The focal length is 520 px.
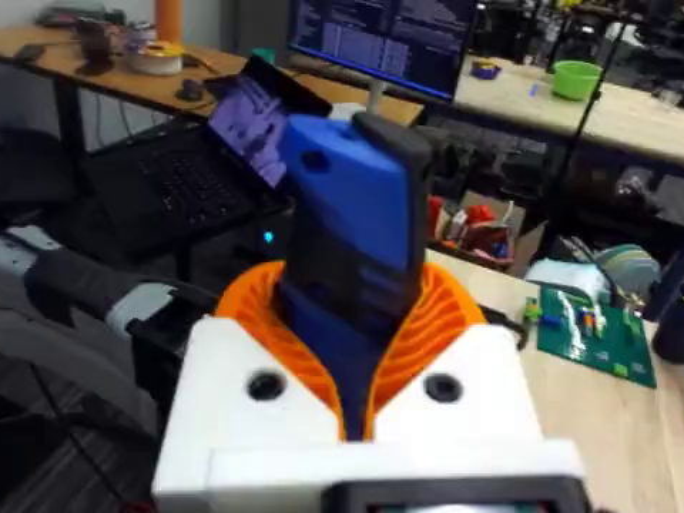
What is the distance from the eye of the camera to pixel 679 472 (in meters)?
0.617

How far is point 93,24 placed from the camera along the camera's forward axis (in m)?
1.818

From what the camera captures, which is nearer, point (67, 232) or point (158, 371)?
point (158, 371)

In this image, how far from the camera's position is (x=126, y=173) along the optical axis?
0.974 m

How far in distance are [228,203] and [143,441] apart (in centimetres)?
94.6

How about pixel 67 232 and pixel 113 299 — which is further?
pixel 67 232

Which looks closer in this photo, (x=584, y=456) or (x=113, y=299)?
(x=113, y=299)

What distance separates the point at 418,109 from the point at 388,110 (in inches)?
4.92

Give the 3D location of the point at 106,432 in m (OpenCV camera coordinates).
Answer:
(-0.684, 0.511, 1.513)

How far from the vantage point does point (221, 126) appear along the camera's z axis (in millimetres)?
1039

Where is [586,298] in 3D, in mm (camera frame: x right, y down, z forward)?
(405, 70, 870)

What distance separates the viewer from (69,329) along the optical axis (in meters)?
0.436

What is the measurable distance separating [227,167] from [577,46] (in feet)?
7.312

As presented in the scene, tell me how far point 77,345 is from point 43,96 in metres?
2.243

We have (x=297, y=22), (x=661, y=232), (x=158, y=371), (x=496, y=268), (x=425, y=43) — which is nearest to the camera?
(x=158, y=371)

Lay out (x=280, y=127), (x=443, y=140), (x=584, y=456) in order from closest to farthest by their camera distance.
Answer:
(x=584, y=456) < (x=280, y=127) < (x=443, y=140)

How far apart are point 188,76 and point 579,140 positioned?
137.8 cm

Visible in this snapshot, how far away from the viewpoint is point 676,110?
7.974ft

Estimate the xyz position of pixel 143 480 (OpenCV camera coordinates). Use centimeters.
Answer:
(-53.4, 60.3, 140.3)

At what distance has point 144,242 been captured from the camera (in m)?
0.811

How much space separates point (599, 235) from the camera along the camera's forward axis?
2.123m

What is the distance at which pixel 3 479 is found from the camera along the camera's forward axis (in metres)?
1.340

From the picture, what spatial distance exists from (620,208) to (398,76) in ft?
3.920
